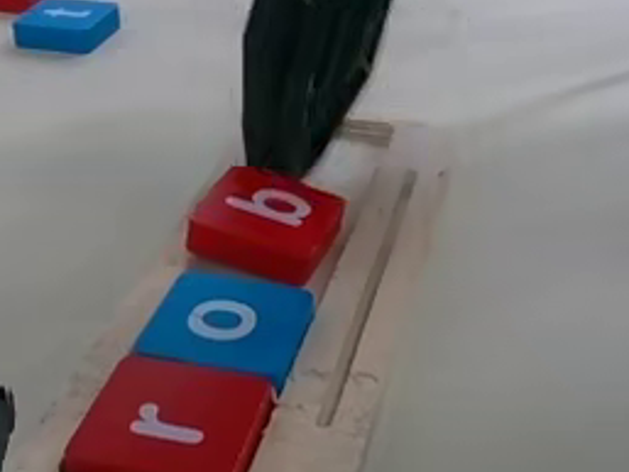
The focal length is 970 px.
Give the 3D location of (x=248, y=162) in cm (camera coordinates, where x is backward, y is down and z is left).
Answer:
(-28.2, -2.0, 1.9)

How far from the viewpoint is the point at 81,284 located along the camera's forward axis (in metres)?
0.241

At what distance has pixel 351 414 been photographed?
0.649 feet

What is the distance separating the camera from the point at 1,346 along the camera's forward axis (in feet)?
0.724

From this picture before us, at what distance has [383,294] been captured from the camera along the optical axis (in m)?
0.238

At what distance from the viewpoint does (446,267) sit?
0.835ft

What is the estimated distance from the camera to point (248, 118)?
27.6cm

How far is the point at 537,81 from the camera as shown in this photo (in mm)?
364

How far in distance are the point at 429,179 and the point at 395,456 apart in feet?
0.375

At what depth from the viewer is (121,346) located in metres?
0.215

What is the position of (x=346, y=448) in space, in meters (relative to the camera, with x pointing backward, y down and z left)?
(-0.188, 0.043, -0.006)

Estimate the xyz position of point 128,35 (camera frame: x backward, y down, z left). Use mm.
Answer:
(-395, -79, 74)

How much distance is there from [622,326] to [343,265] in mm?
70

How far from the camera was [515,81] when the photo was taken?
363 millimetres
